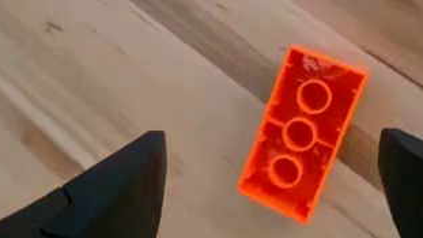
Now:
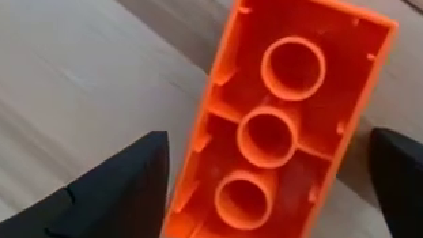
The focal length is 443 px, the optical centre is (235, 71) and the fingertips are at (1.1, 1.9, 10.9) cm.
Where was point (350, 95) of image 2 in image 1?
[343, 111]
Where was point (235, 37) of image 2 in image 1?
[283, 80]
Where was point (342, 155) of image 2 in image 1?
[339, 144]
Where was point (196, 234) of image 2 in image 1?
[258, 191]
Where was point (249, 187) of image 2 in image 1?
[289, 162]
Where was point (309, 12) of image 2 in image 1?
[322, 67]
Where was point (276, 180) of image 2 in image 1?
[304, 158]
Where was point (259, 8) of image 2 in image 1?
[296, 64]
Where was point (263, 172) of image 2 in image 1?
[296, 154]
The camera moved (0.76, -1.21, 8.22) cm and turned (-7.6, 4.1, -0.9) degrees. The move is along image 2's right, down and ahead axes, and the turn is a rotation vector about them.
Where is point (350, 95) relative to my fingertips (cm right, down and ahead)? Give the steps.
In image 1: (343, 111)
Lens distortion: small
Corrected for the turn = (343, 111) rotated by (7.6, -4.1, 0.9) degrees = (309, 53)
Disparity in y = 53 - 95 = -42 px
Pixels from centre = 53 - 71 = -18 px
Depth = (focal length * move down - pixels from centre * move ahead) / disparity = (443 * (-1.21) - (-18) * 8.22) / (-42) = (-536.03 - (-147.96)) / (-42) = -388.07 / (-42) = 9.2 cm
Right of the camera = (x - centre x) * depth / focal length = (350 - 235) * 9.2 / 443 = 2.4 cm
Down from the camera = (y - centre y) * depth / focal length = (95 - 71) * 9.2 / 443 = 0.5 cm
From the fingertips = (right, down, depth) - fingertips = (2.4, 0.5, 9.2) - (1.1, 1.9, 10.9) = (1.3, -1.4, -1.7) cm
Between the fingers? no
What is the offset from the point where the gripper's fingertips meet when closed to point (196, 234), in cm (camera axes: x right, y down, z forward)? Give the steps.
In image 1: (258, 191)
Lens distortion: small
Corrected for the turn = (258, 191) rotated by (7.6, -4.1, 0.9) degrees = (225, 130)
Disparity in y = 130 - 234 = -104 px
Pixels from centre = 130 - 71 = 59 px
Depth = (focal length * move down - pixels from centre * move ahead) / disparity = (443 * (-1.21) - 59 * 8.22) / (-104) = (-536.03 - 484.98) / (-104) = -1021.01 / (-104) = 9.8 cm
Right of the camera = (x - centre x) * depth / focal length = (196 - 235) * 9.8 / 443 = -0.9 cm
Down from the camera = (y - centre y) * depth / focal length = (234 - 71) * 9.8 / 443 = 3.6 cm
From the fingertips = (right, down, depth) - fingertips = (-0.9, 3.6, 9.8) - (1.1, 1.9, 10.9) = (-2.0, 1.7, -1.1) cm
Between the fingers? maybe
